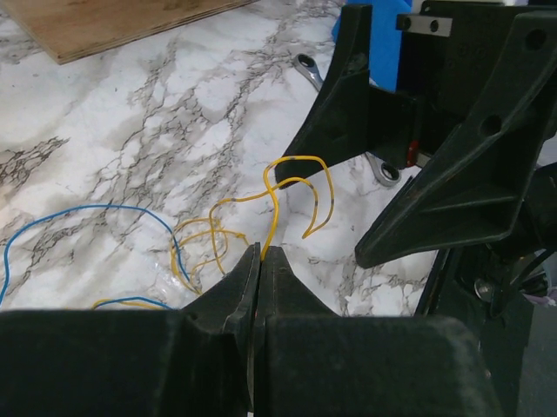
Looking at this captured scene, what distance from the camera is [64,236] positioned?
27.4 cm

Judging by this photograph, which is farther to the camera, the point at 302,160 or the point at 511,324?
the point at 511,324

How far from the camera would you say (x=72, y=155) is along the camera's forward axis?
0.308 m

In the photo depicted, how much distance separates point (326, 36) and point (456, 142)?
48.1 centimetres

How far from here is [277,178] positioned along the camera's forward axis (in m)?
0.233

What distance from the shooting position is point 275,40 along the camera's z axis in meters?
0.499

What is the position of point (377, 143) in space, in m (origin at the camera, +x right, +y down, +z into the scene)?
(0.069, -0.050, 0.244)

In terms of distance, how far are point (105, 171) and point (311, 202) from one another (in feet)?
0.689

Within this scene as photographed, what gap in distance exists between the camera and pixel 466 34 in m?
0.162

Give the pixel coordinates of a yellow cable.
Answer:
(276, 211)

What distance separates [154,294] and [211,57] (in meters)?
0.307

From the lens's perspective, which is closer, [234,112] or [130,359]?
[130,359]

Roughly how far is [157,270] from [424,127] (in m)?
0.234

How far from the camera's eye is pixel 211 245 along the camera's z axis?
1.043 feet

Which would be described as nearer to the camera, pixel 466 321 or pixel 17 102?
pixel 17 102

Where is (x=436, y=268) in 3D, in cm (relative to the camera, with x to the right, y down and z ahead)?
(18.8, 6.7, 40.9)

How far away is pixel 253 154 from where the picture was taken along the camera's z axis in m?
0.386

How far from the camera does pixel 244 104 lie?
0.416 m
